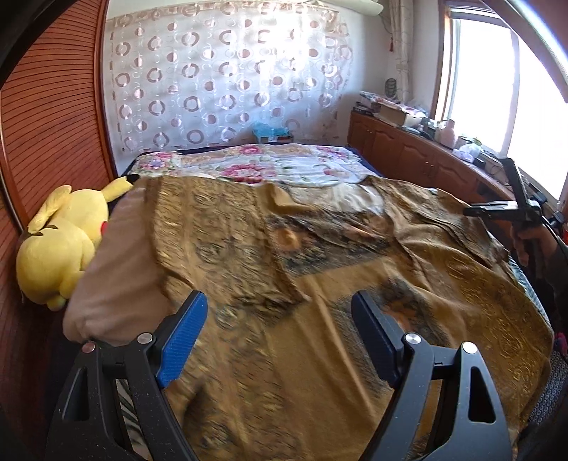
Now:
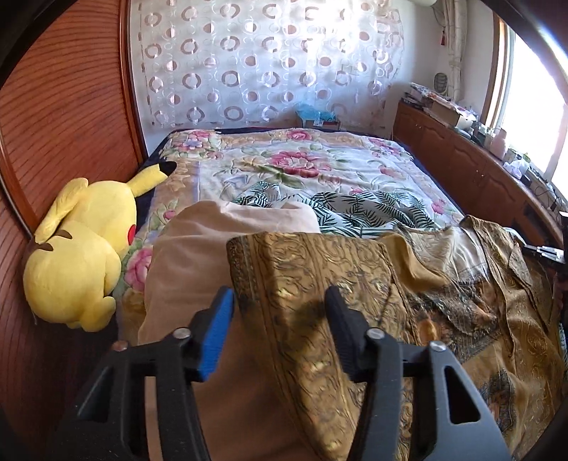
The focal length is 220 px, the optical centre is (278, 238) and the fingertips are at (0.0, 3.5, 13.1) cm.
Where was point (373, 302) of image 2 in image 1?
[227, 211]
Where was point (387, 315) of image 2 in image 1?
[238, 217]
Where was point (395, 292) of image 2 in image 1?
[252, 208]
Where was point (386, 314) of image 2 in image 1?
[236, 216]
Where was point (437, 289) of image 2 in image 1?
[303, 213]
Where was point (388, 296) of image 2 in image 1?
[243, 210]
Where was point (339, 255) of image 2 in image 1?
[207, 186]
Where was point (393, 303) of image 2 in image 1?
[247, 213]
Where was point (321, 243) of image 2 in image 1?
[196, 181]
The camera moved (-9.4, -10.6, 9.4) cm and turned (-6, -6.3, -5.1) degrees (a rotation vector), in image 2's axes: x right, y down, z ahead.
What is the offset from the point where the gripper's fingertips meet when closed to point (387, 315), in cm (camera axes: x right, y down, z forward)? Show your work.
In image 1: (238, 217)
Lens distortion: too large to triangulate
Estimated depth ≈ 13.8 cm
Right of the camera ≈ 7.9 cm
Down from the camera ≈ 5.6 cm
Offset = (right, down, depth) − fingertips = (7.9, 5.6, 13.8) − (0.0, 3.5, 13.1) = (7.9, 2.1, 0.7) cm
Would the fingertips close on that exact spot? no
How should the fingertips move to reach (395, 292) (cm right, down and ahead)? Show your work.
In image 1: (252, 208)
Lens distortion: too large to triangulate
Estimated depth ≈ 15.7 cm
Right of the camera ≈ 9.5 cm
Down from the camera ≈ 4.4 cm
Offset = (right, down, depth) − fingertips = (9.5, 4.4, 15.7) − (0.0, 3.5, 13.1) = (9.5, 0.9, 2.6) cm
Would the fingertips close on that exact spot? no
